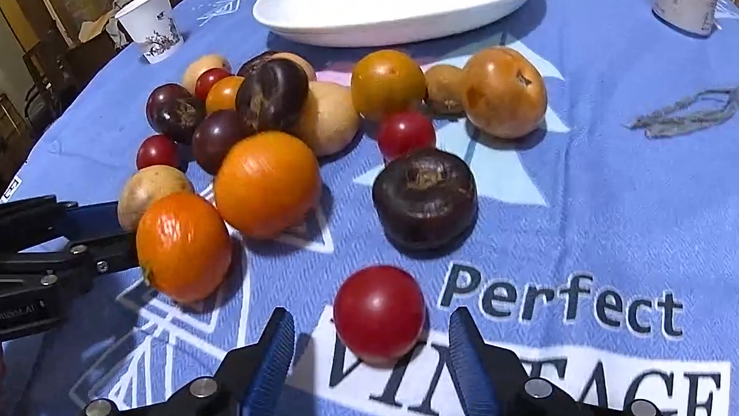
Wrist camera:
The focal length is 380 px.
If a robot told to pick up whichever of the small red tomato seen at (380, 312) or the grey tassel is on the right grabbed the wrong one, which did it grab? the small red tomato
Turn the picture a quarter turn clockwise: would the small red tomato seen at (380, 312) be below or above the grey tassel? above
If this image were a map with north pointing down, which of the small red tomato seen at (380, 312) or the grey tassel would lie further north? the small red tomato
